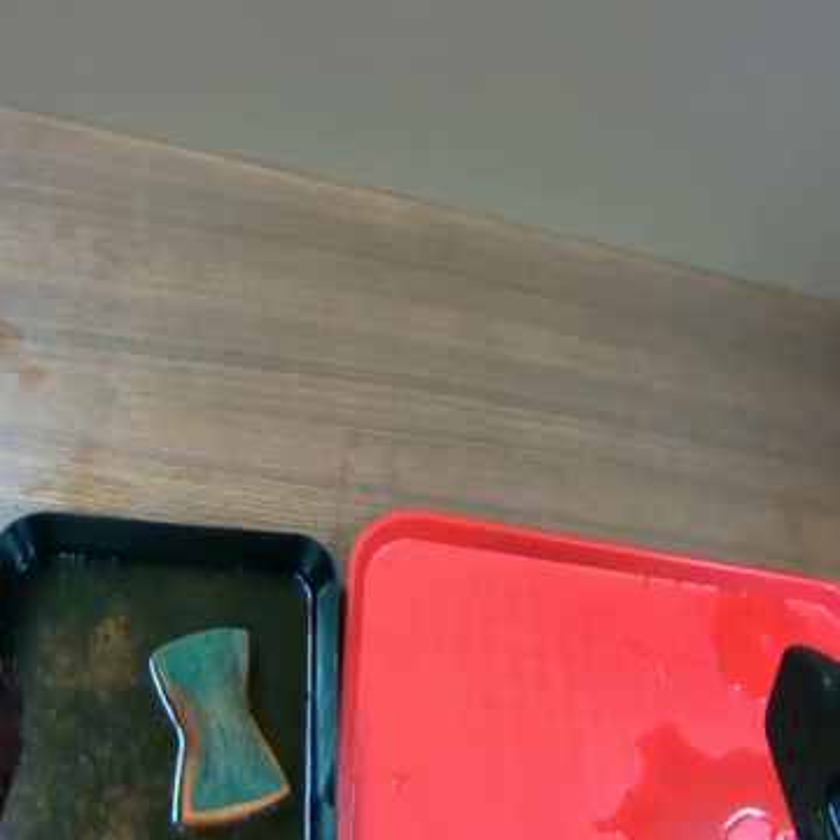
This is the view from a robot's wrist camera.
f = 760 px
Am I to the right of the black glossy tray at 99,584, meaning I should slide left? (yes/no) yes
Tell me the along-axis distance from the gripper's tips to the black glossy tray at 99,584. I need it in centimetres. 27.8
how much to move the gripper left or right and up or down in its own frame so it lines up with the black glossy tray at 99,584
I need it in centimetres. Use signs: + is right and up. [-16.9, -20.3]
